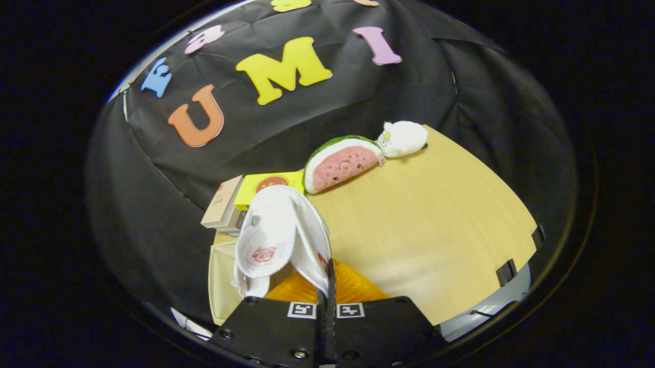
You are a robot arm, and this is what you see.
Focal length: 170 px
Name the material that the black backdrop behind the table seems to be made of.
Fabric
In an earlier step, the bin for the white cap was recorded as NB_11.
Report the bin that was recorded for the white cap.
The bin recorded for the white cap was NB_11.
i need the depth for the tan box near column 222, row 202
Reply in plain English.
Close to 571 millimeters.
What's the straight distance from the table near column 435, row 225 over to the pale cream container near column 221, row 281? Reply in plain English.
I get 592 millimeters.
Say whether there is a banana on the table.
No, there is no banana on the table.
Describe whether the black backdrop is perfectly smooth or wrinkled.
Slightly wrinkled
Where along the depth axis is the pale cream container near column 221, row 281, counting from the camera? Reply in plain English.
285 millimeters.
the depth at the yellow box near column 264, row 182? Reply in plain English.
It's about 596 millimeters away.
